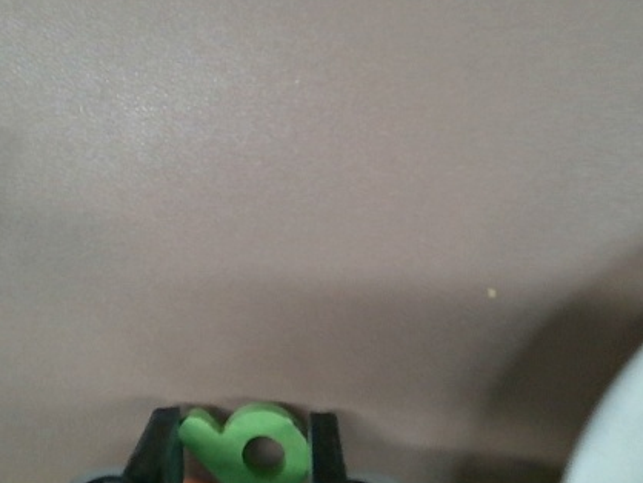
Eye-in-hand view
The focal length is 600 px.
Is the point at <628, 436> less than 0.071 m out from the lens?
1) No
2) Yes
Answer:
1
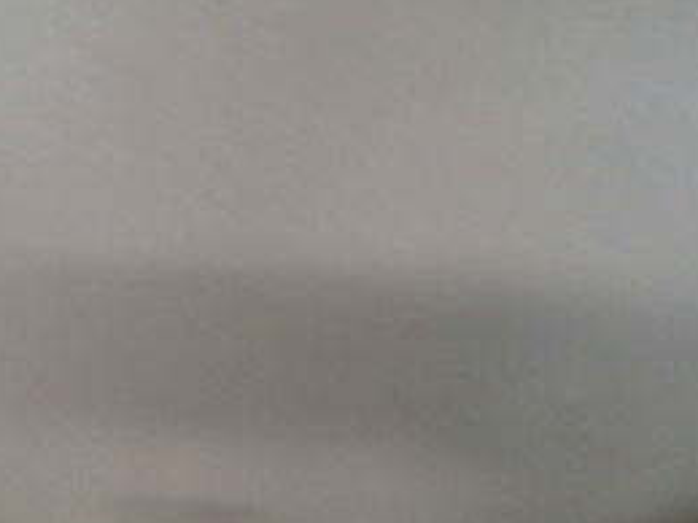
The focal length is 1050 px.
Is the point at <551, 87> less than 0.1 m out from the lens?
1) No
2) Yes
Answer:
1
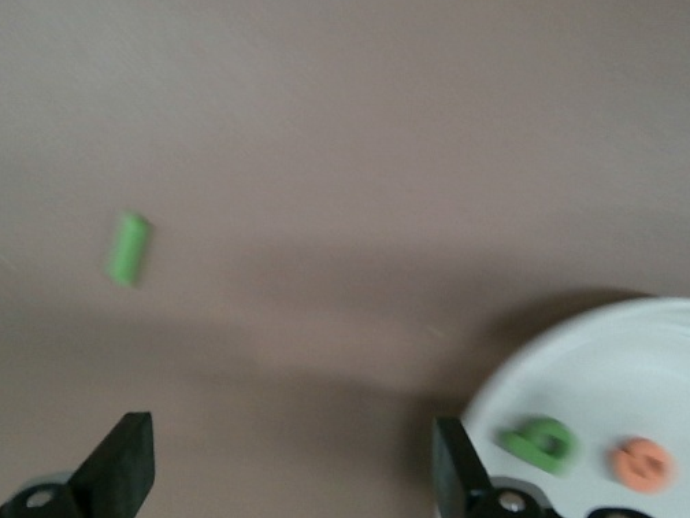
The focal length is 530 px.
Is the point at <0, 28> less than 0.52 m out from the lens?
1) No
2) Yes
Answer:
2
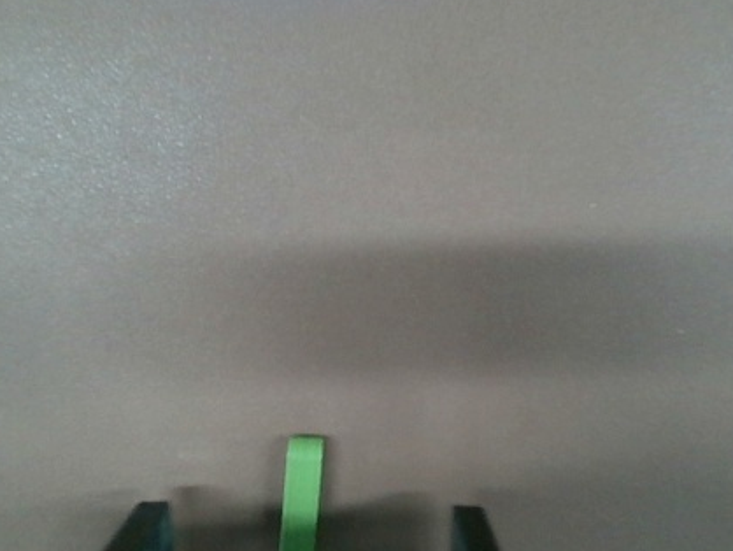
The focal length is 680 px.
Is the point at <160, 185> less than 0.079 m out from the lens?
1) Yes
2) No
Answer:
2
